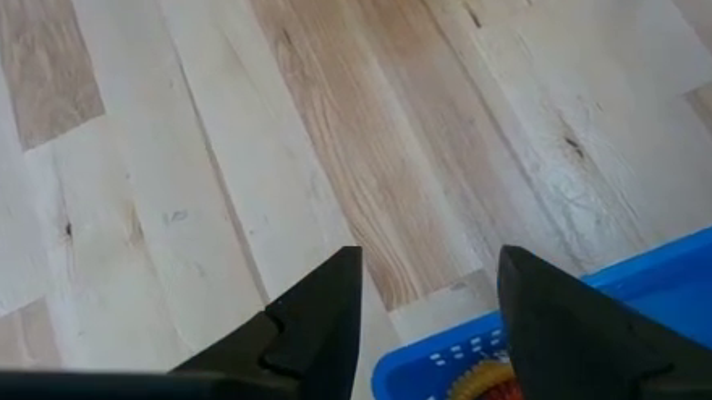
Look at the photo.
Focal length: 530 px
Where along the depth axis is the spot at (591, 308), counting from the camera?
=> ~0.075 m
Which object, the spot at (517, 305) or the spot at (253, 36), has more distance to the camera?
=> the spot at (253, 36)
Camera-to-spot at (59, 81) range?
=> ~0.274 m
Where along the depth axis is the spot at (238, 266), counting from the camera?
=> ~0.234 m
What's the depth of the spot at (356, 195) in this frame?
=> ~0.232 m
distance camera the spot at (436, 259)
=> ~0.219 m
